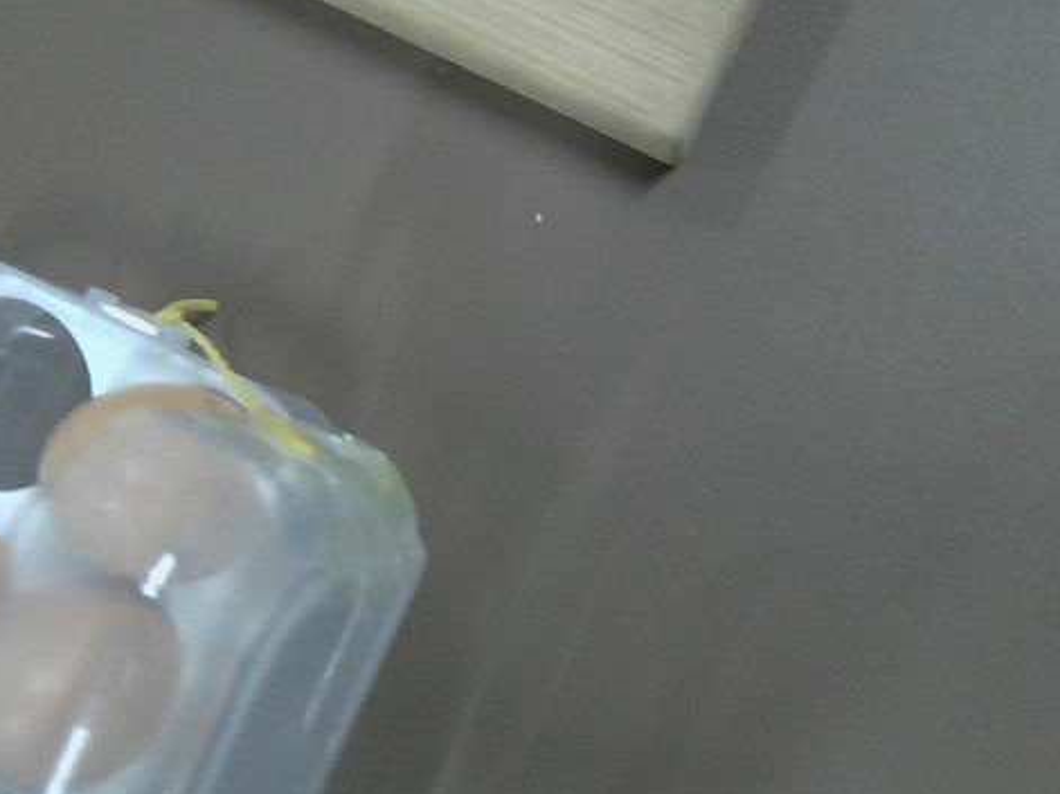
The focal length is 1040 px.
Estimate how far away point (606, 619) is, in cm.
25.2
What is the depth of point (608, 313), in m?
0.254
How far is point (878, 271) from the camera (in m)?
0.249
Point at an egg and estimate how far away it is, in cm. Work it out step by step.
Pixel: (57, 687)
Edges: (54, 590), (70, 785)
Span in the image = √((70 - 54)² + (785 - 590)²) = 196 px
True span ≈ 3.8 cm
Depth = focal length · true span / span in the image = 1040 · 3.8 / 196 = 20.2 cm
